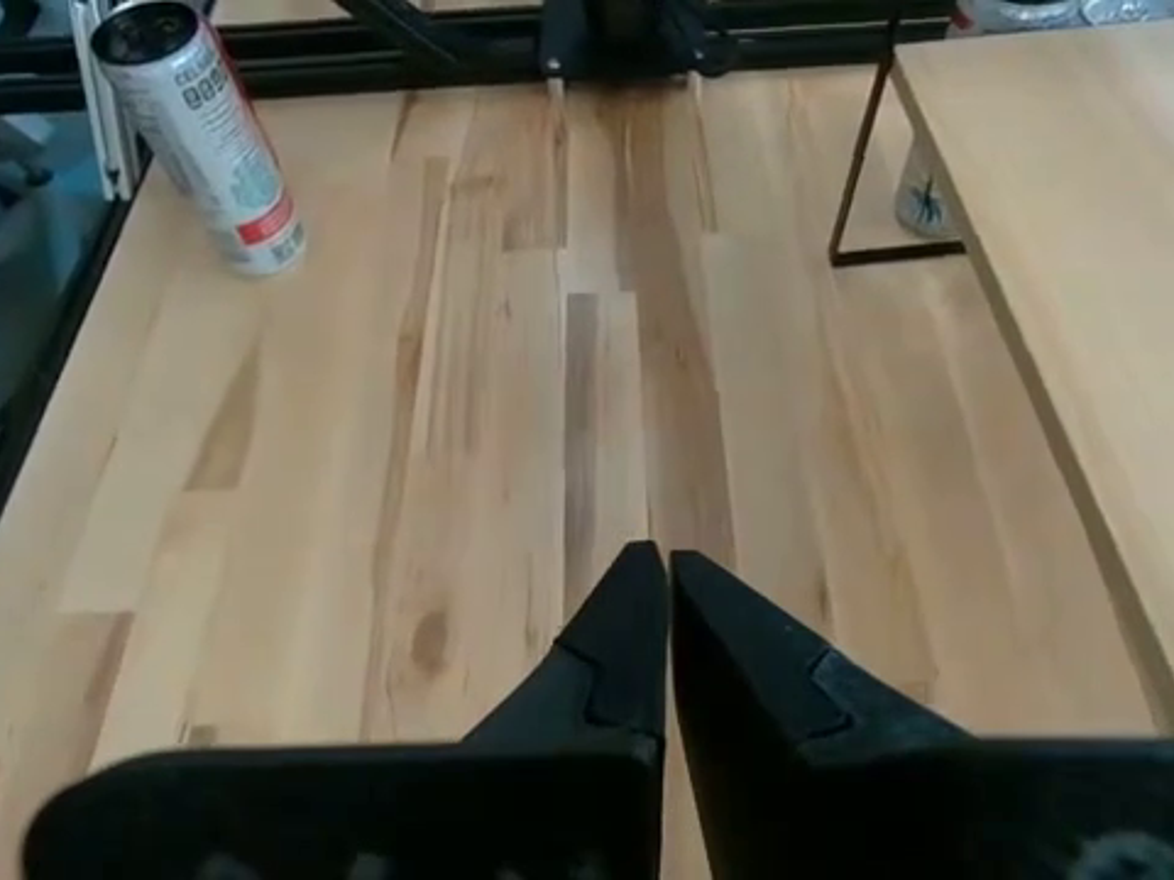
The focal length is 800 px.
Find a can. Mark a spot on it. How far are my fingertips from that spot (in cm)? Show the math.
Where the fingertips would meet: at (685, 575), depth ~ 10.9 cm
Can: at (165, 64), depth ~ 39.7 cm
Forward = object depth - fingertip depth = 39.7 - 10.9 = 28.8 cm
Right of the fingertips ~ -23.4 cm
Down from the fingertips ~ -20.8 cm
Straight-line distance = sqrt(forward**2 + right**2 + down**2) = sqrt(28.8**2 + (-23.4)**2 + (-20.8)**2) = 42.5 cm
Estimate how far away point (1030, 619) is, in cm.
38.2
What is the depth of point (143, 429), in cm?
46.7
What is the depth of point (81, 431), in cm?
46.8
